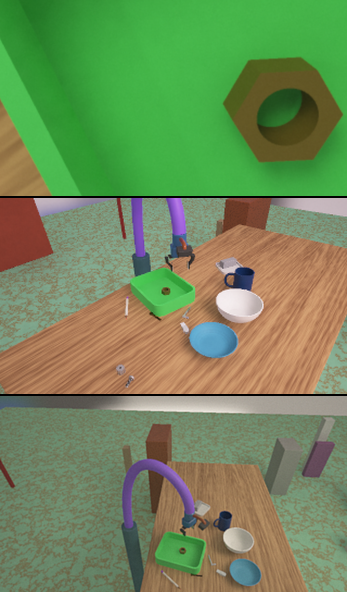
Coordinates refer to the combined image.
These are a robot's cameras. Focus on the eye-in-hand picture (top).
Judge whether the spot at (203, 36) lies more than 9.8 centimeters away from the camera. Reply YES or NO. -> YES.
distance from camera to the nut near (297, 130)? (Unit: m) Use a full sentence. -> Along the camera's viewing axis, the nut near (297, 130) is 0.205 meters out.
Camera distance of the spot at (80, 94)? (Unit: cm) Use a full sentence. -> The spot at (80, 94) lies at roughly 20.2 centimeters from the camera.
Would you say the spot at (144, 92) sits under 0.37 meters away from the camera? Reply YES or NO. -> YES.
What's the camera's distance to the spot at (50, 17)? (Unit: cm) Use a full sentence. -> The spot at (50, 17) is at a depth of 19.1 centimeters.
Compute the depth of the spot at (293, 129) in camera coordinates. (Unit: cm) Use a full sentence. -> Along the camera's viewing axis, the spot at (293, 129) is 20.8 centimeters out.
